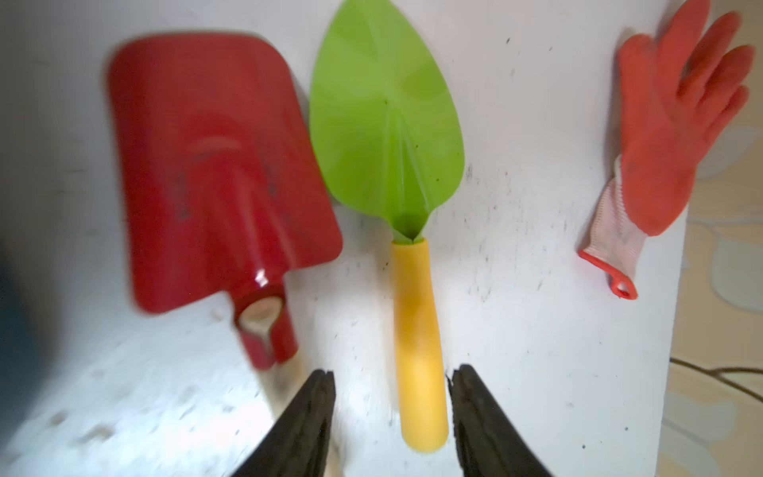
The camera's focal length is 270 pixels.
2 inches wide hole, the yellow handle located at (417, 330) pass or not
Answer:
Yes
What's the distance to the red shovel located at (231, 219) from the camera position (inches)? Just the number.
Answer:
3.7
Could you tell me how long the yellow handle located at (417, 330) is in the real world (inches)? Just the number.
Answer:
3.8
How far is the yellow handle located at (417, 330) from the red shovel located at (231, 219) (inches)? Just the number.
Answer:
3.5
